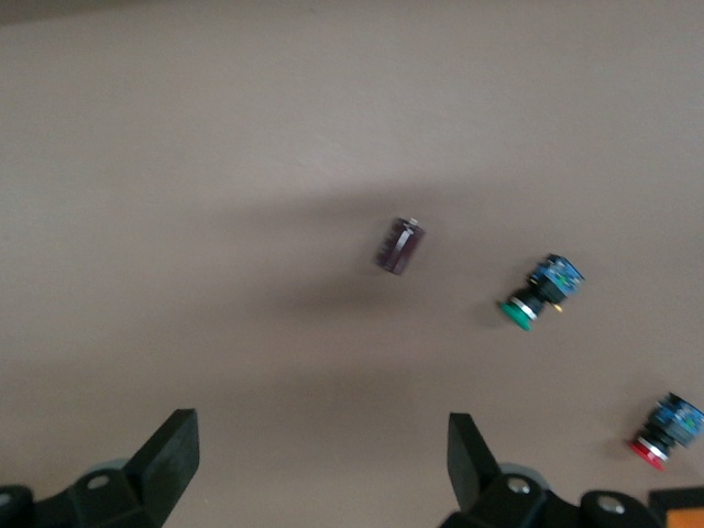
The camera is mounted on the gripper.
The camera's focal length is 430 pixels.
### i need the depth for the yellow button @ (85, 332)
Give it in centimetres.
Not in view

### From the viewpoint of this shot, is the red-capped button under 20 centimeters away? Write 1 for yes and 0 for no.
0

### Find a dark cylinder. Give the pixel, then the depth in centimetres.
(398, 245), 41.5 centimeters

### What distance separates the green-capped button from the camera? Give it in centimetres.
42.7 centimeters

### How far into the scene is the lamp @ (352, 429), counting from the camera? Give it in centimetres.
No lamp in this image

